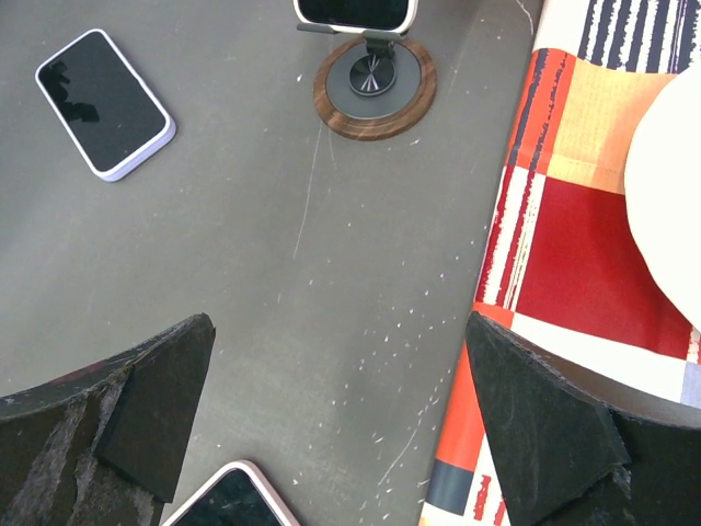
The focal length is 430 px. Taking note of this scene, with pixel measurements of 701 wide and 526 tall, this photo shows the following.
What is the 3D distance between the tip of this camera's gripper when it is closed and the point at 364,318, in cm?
13.1

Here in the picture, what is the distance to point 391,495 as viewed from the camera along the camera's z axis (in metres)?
0.246

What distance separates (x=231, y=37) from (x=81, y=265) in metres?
0.228

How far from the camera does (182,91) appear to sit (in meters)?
0.363

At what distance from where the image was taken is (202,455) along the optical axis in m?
0.272

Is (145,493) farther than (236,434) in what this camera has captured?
No

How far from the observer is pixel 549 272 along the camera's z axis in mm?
257

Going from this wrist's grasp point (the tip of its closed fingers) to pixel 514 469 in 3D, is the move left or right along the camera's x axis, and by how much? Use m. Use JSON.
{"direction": "right", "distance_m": 0.046}

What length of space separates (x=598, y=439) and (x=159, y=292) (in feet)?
0.986

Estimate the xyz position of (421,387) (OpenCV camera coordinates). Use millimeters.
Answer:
(43, 73, 260)

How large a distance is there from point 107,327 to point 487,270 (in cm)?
26.9

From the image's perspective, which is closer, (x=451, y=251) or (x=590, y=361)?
(x=590, y=361)

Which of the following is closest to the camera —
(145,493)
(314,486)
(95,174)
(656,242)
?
(145,493)

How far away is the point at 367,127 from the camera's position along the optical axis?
0.311 metres

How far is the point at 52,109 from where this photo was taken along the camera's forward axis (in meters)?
0.386

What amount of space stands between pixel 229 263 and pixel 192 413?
7.41 inches

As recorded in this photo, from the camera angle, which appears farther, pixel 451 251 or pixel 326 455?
pixel 451 251

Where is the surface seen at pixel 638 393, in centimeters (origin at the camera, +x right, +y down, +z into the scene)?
(5.7, 2.5, 8.5)

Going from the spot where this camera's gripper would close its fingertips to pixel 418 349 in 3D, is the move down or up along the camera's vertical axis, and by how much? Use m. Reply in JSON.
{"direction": "down", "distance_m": 0.031}

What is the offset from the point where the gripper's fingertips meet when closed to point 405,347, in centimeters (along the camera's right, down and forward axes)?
(3.8, 3.1, 12.0)

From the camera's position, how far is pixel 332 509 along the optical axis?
0.250 m

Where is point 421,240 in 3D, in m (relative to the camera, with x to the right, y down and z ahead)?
(0.047, -0.017, 0.287)

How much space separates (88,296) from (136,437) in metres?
0.273

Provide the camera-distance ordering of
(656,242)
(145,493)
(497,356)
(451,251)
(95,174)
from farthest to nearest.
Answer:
(95,174), (451,251), (656,242), (497,356), (145,493)

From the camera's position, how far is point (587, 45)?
0.965 feet

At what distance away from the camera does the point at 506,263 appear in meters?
0.259

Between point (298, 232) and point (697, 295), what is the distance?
0.233 metres
